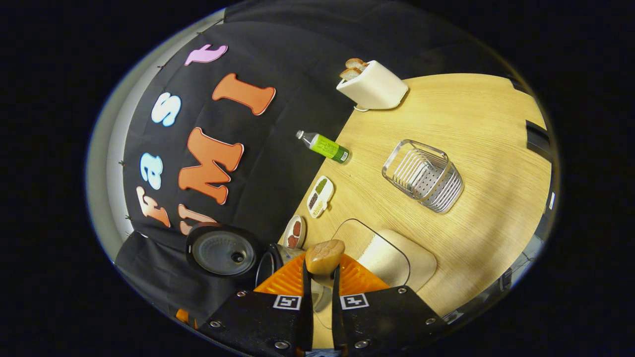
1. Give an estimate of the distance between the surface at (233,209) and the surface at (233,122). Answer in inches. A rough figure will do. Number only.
20
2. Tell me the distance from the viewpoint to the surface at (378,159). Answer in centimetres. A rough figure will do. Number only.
41
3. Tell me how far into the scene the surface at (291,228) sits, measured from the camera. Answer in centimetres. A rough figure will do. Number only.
76
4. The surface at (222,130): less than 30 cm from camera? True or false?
False
